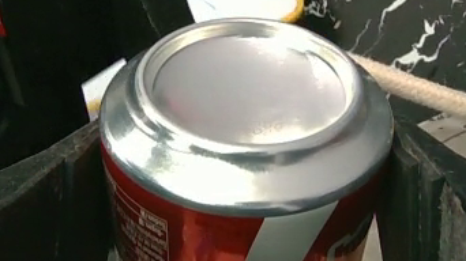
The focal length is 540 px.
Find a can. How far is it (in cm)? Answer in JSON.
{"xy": [245, 133], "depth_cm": 10.2}
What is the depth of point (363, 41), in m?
0.437
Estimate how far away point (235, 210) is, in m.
0.095
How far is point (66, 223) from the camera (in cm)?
9.5
